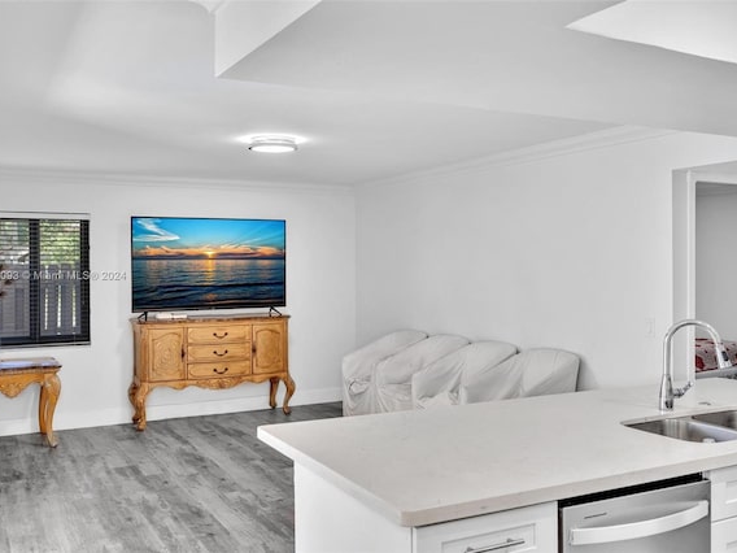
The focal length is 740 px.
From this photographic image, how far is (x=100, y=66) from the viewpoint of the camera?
126 inches

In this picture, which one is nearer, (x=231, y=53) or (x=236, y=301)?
(x=231, y=53)

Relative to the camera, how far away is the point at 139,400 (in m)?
6.75

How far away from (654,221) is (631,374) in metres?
0.98

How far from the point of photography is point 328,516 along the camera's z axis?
2210mm

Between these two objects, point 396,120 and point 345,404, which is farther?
point 345,404

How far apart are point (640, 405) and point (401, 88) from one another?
5.50ft

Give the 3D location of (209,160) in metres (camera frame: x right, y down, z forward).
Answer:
(-1.31, -0.96, 6.09)

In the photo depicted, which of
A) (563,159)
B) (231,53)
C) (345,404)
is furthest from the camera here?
(345,404)

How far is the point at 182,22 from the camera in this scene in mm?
2653

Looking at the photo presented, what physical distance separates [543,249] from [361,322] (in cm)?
309

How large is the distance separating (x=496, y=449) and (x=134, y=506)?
302 cm

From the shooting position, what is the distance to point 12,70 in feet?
10.7

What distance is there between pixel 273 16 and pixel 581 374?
3.90 m

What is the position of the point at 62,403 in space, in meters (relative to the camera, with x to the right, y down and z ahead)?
(-2.82, 1.17, 6.83)

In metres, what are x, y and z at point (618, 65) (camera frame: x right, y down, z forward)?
(0.73, -0.62, 2.15)

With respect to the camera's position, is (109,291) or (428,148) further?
(109,291)

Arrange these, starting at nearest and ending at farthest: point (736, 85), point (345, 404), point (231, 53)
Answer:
point (231, 53) → point (736, 85) → point (345, 404)

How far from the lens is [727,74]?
7.39 ft

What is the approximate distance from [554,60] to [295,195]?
5.95 meters

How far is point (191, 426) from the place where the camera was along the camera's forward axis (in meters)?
6.89

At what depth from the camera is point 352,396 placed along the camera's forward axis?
6.83 meters

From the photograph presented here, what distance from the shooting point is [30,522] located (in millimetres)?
4307
